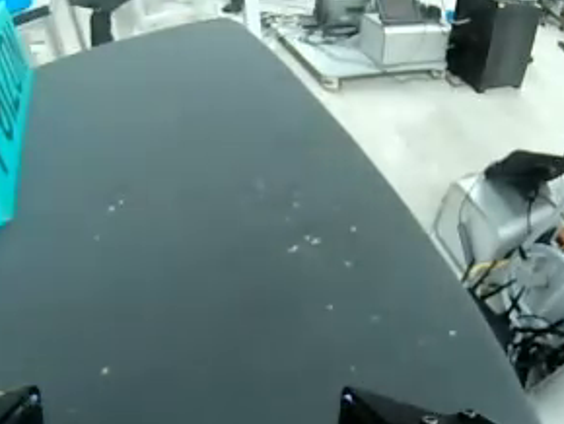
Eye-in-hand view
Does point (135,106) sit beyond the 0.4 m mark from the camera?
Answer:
Yes
